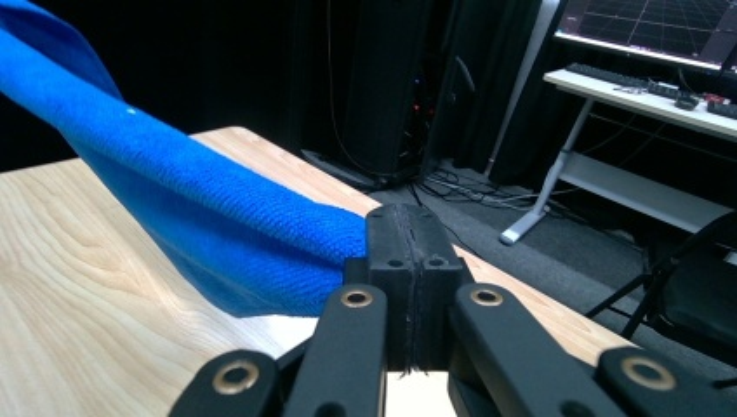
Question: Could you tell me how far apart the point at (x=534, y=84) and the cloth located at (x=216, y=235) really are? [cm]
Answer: 209cm

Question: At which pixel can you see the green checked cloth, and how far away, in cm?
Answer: This photo doesn't show any green checked cloth.

